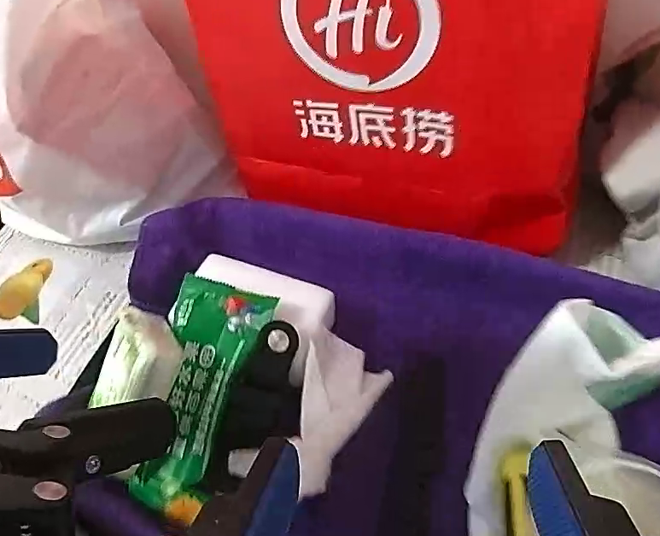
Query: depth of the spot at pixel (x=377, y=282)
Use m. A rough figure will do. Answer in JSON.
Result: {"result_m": 0.31}
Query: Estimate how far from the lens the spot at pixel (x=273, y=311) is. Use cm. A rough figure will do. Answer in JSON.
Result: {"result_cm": 26}
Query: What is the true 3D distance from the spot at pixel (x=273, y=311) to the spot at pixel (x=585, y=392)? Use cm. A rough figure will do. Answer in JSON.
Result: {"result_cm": 15}
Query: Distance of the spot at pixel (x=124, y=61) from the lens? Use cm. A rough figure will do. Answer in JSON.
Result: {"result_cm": 32}
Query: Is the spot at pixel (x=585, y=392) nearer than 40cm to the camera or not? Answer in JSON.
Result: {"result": true}
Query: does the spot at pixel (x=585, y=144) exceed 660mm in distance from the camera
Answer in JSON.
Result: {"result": false}
